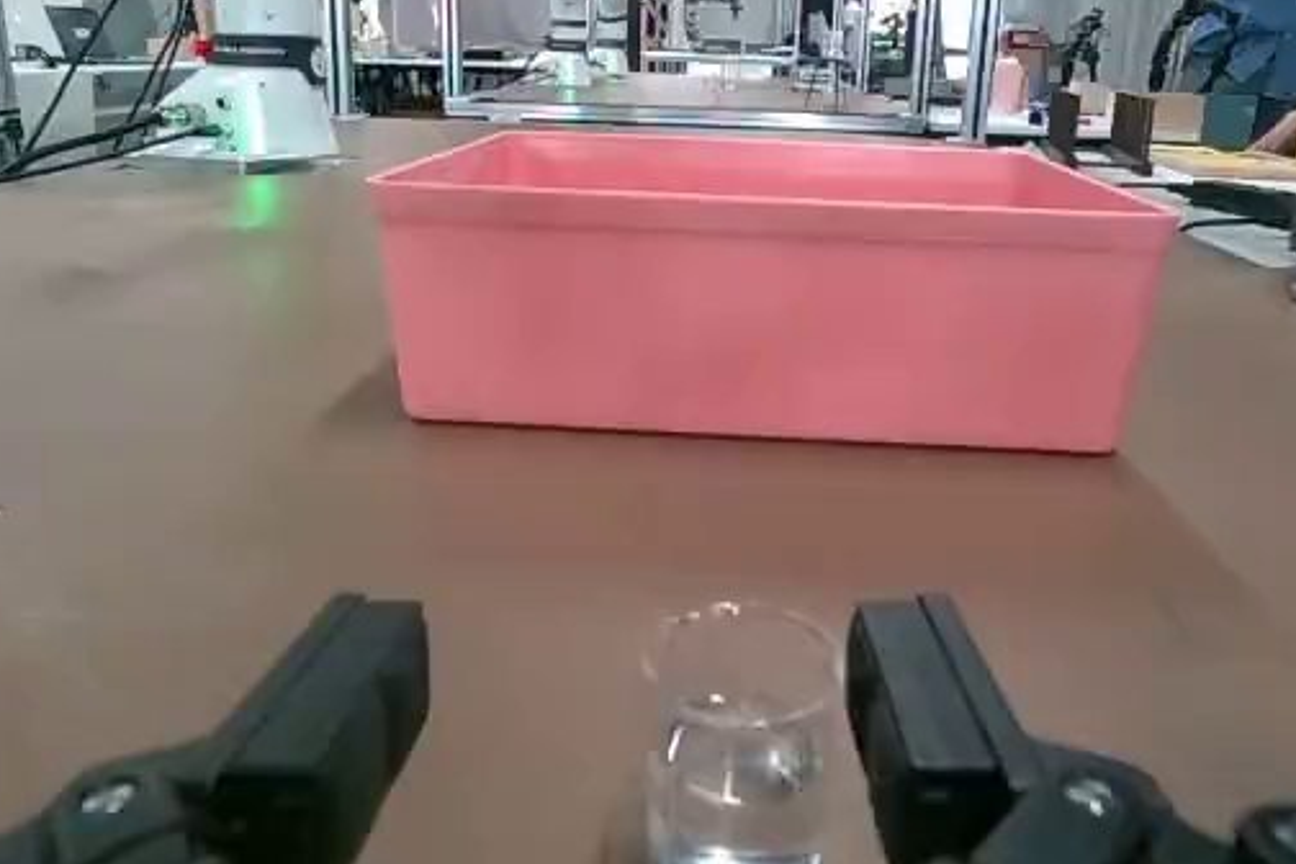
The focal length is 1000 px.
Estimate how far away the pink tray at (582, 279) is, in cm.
39.1
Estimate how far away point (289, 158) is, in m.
1.132
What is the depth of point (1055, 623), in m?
0.287
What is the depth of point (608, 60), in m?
3.901
